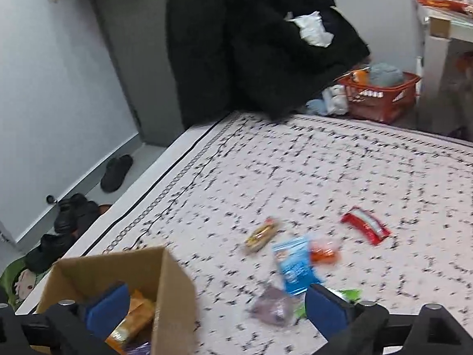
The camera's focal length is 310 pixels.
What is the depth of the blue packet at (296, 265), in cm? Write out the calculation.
Physical size ≈ 3.5 cm
Edge pixels: (280, 271), (310, 262)
Size in the image = √((310 − 280)² + (271 − 262)²) = 31 px
Depth = focal length × physical size ÷ size in the image = 310 × 3.5 ÷ 31 = 35.0 cm
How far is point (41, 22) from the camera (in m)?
1.006
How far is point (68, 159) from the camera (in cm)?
134.2
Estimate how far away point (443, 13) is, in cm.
35.6
